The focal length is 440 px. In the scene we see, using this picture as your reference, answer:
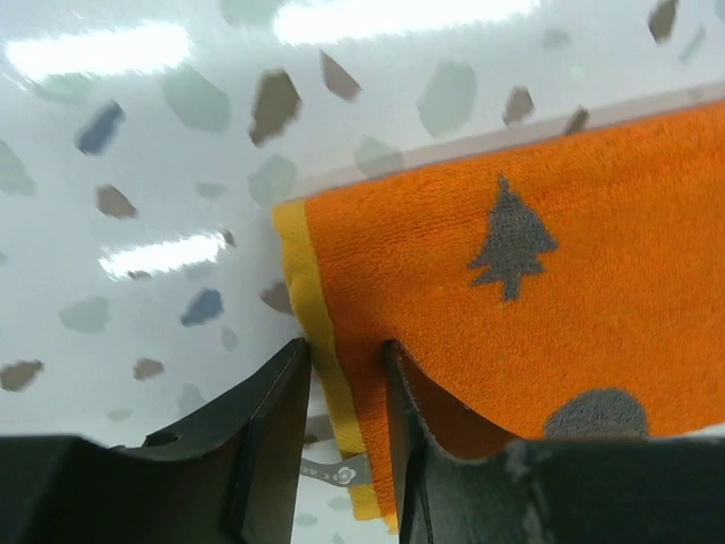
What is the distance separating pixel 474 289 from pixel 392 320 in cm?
2.8

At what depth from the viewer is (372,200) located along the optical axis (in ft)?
0.423

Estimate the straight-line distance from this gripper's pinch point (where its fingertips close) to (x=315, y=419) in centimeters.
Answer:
3.5

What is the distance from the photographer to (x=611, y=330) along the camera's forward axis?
15.5 cm

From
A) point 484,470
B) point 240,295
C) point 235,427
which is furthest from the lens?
point 240,295

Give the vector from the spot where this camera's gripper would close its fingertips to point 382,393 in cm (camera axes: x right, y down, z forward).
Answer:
(1.2, 1.6, 0.4)

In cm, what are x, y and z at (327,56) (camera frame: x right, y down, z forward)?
(-1.1, -5.9, 11.8)

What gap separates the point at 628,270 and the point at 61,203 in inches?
6.94

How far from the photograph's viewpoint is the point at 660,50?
13.2 cm

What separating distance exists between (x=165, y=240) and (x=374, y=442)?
9.8 cm

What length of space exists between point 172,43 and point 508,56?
0.091 metres

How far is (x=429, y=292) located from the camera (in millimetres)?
141

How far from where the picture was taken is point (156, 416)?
0.153 metres

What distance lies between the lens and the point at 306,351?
0.137m

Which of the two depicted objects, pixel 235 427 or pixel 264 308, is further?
pixel 264 308

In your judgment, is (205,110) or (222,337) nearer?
(205,110)

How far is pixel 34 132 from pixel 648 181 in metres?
0.177

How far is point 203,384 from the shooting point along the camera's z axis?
5.94 inches

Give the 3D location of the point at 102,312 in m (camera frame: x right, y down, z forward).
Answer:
(-0.083, 0.011, 0.136)

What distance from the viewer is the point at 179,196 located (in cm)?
12.6

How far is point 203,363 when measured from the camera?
0.484 feet

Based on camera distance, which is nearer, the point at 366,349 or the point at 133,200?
the point at 133,200

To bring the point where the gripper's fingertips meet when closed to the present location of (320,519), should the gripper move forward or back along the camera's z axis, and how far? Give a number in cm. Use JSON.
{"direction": "forward", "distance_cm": 3.6}

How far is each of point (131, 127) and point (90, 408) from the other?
0.095 meters

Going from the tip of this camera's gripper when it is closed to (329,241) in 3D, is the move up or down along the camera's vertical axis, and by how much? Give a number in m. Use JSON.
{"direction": "up", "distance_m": 0.034}

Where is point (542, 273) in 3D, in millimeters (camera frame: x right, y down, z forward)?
(56, -1, 144)

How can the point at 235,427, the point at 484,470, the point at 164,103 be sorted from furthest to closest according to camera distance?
the point at 164,103 > the point at 235,427 > the point at 484,470
